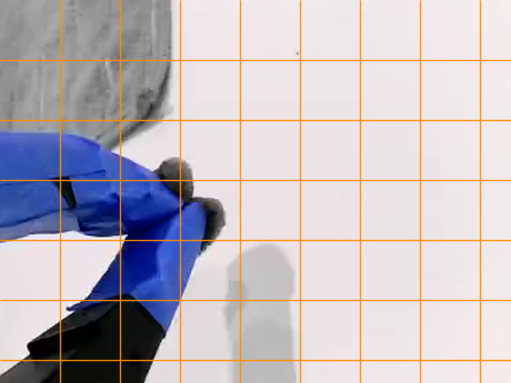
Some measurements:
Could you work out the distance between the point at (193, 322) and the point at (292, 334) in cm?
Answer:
~3.5cm
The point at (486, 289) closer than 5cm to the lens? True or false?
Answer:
false
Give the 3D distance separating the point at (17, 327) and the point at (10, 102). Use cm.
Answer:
~10.6cm
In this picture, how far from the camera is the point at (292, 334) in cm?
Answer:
~15.1cm
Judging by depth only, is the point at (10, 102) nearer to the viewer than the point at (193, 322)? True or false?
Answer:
false
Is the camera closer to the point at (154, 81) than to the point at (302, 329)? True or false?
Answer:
false
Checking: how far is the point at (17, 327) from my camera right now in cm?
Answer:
~23.5cm
